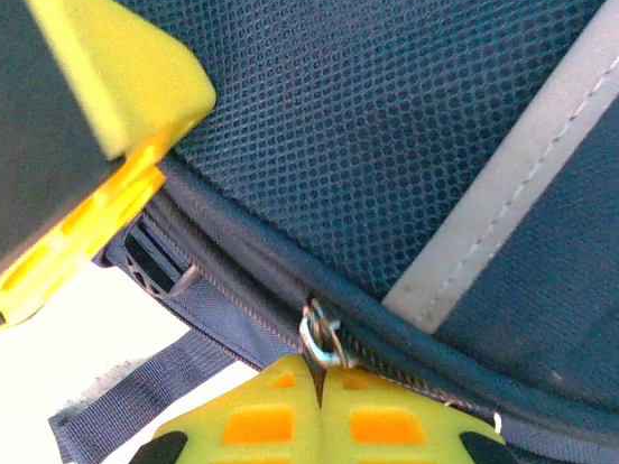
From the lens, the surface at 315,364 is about 8.6 cm away.
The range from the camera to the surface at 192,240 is 10.7 cm.
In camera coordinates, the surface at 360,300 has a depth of 8.6 cm.
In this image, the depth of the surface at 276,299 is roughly 10.2 cm.
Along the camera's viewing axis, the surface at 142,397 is 21.6 cm out.
